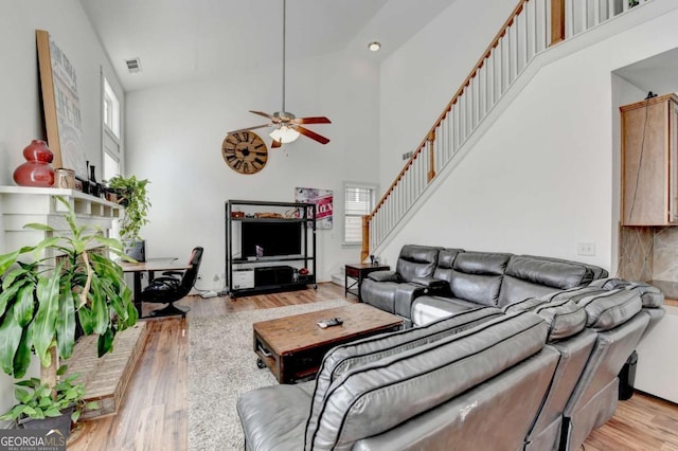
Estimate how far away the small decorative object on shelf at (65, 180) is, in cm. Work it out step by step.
Edge pixels: (54, 178), (75, 178)
Real size ≈ 14.1 cm
Size in the image = 75 − 54 = 21 px
Focal length ≈ 300 px
Depth = focal length × real size / size in the image = 300 × 14.1 / 21 = 201.4 cm
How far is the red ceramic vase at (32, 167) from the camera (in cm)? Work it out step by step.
Edge pixels: (34, 139), (34, 187)
Real size ≈ 29.4 cm
Size in the image = 187 − 139 = 48 px
Depth = focal length × real size / size in the image = 300 × 29.4 / 48 = 183.8 cm
